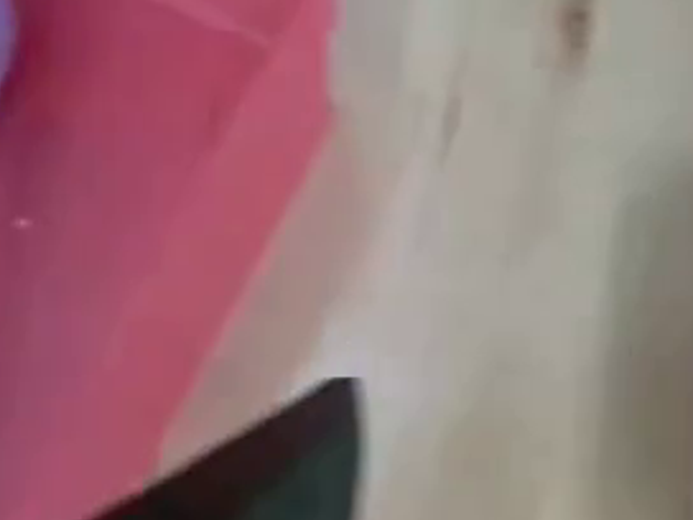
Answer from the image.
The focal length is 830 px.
At what distance from the camera does the spot at (459, 291) appear? Measure in meters. A rough figure will do.
Looks like 0.20 meters.

What depth would a depth sensor at the camera report for the spot at (628, 284)? Measure in meters. A rough figure will do.
It's 0.19 meters away.

what is distance of the spot at (449, 378) to the camera
Measure in meters. A rough figure will do.
Around 0.19 meters.

Estimate how far from the lens the spot at (319, 126) is. Measure in meters. A rough figure will do.
Around 0.20 meters.

